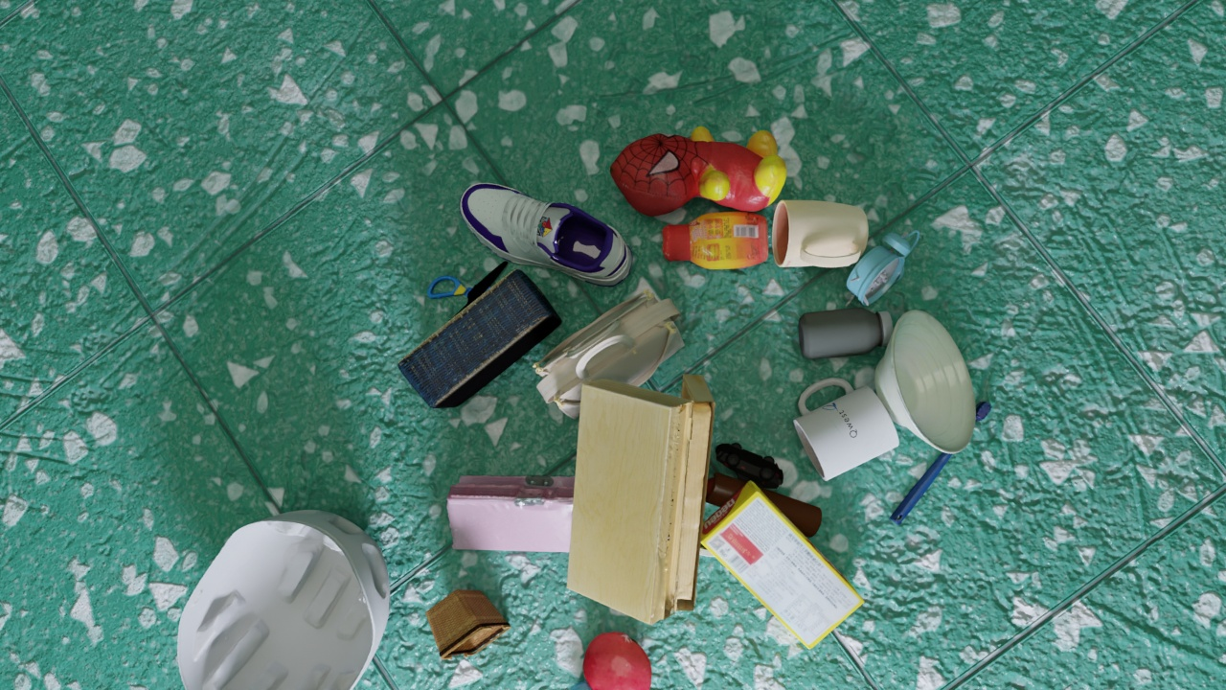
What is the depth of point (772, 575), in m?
1.03
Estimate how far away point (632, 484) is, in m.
0.93
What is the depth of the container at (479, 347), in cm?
109.5
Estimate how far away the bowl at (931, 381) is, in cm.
106.5
